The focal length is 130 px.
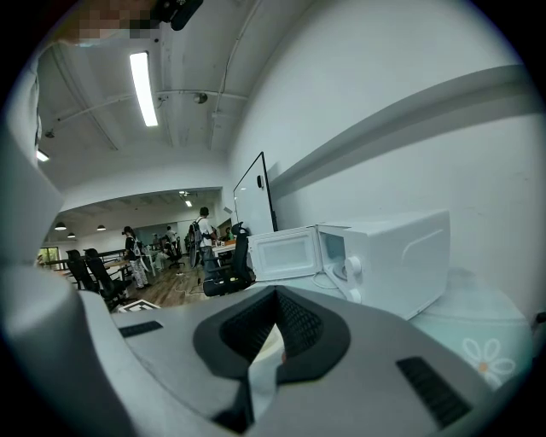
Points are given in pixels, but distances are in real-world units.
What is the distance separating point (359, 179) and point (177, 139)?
11.647ft

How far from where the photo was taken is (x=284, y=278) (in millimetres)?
641

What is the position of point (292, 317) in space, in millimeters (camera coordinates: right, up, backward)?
(12, -69, -80)

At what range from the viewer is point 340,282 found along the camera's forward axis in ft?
1.377

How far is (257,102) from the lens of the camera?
1.388m

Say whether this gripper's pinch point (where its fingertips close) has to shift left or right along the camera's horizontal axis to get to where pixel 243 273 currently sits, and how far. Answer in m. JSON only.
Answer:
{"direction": "left", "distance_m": 0.377}

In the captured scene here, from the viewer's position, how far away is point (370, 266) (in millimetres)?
193

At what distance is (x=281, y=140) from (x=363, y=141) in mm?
731

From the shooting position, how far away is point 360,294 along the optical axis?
216 millimetres

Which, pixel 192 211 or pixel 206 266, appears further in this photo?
pixel 192 211

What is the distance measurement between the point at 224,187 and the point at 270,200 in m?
2.179

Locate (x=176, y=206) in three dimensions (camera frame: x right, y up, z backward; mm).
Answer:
(-3364, 485, -3761)

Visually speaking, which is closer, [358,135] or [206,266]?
[358,135]

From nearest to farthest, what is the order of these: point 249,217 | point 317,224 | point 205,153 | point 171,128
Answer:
point 317,224, point 249,217, point 171,128, point 205,153

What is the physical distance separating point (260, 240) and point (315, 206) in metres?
0.638

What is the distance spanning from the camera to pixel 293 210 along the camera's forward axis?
4.362 ft

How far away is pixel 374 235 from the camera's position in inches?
7.44

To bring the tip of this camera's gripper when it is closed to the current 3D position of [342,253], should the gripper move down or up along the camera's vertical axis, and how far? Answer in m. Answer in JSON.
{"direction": "down", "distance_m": 0.118}

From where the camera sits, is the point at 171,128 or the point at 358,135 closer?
the point at 358,135

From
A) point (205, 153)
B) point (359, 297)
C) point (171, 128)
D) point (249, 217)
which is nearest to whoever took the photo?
point (359, 297)

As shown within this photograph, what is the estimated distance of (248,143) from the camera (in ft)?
5.729

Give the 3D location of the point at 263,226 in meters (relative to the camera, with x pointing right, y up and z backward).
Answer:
(-0.118, -0.063, -1.278)

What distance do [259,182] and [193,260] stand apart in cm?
201.7

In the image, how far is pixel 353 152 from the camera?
2.367 feet

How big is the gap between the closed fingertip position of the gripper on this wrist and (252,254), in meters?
0.583

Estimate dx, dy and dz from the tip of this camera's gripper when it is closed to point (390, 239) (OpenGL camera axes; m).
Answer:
(0.215, 0.019, -0.080)

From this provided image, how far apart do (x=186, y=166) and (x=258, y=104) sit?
217.2 cm
